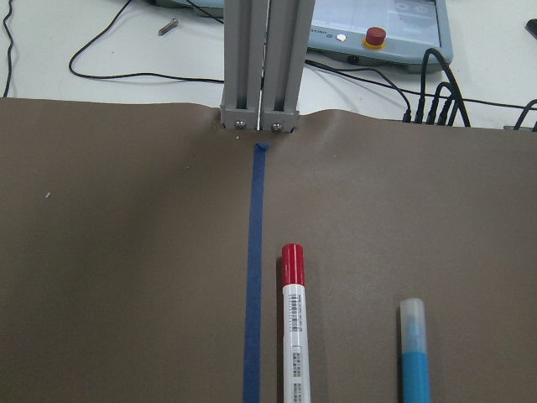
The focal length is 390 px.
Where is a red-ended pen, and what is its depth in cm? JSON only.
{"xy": [295, 325], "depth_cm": 24.4}
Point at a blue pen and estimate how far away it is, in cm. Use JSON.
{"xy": [416, 390], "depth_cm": 22.9}
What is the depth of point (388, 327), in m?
0.260
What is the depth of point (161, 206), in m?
0.303
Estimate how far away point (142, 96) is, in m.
0.542
